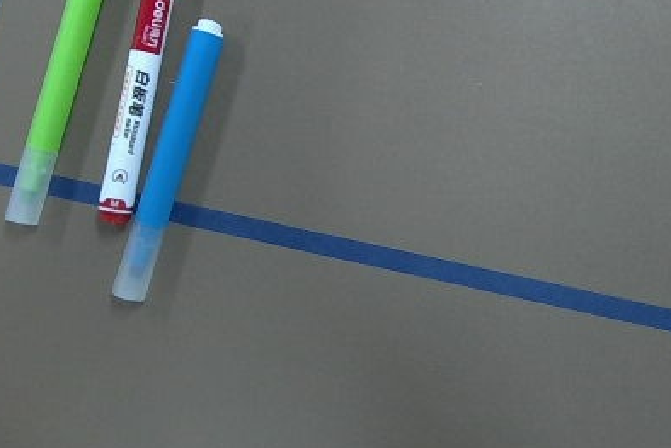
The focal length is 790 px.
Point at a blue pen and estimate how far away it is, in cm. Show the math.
Pixel: (206, 40)
Endpoints: (127, 298), (212, 20)
Size in pixels = √((212 - 127)² + (298 - 20)²) = 291 px
True size ≈ 13.4 cm
Distance from the camera = focal length × true size / size in pixels = 790 × 13.4 / 291 = 36.4 cm
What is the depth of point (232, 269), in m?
0.369
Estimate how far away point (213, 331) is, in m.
0.367
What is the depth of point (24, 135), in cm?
37.8
